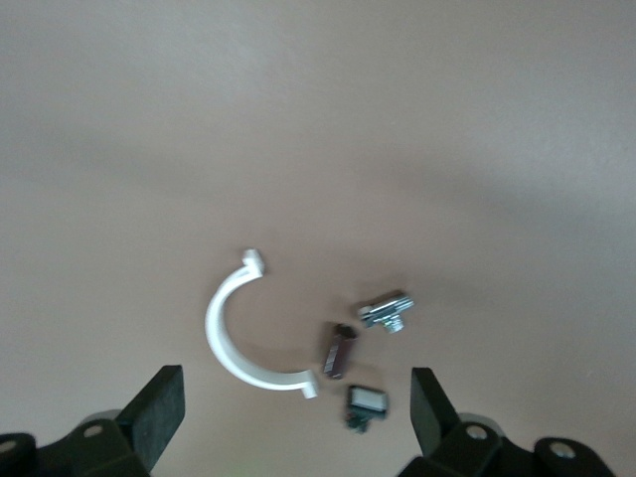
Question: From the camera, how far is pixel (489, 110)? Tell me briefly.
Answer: 376 mm.

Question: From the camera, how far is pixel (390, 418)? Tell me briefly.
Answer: 508 mm.

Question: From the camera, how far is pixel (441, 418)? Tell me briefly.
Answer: 114 mm.

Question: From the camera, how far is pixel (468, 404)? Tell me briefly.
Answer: 494 mm.

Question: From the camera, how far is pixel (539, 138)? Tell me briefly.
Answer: 382 mm.

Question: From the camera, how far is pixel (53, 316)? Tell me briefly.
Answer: 481 mm.

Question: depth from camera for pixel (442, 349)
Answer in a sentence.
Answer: It's 468 mm away.

